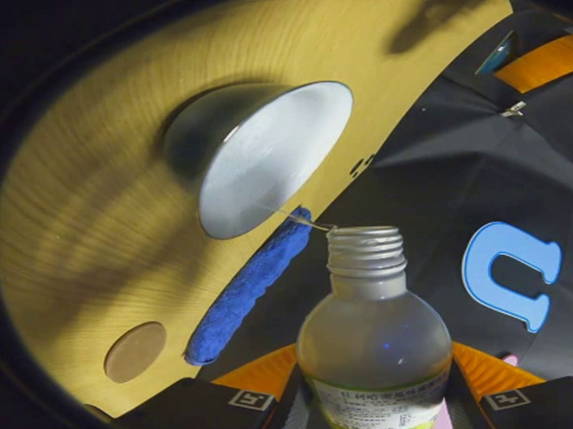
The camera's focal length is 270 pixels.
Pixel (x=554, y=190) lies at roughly 34.7 cm from the camera.
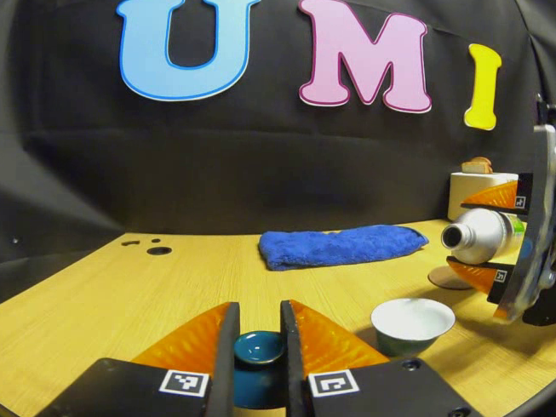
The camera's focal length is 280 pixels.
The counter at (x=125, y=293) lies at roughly 32.8 cm from the camera.
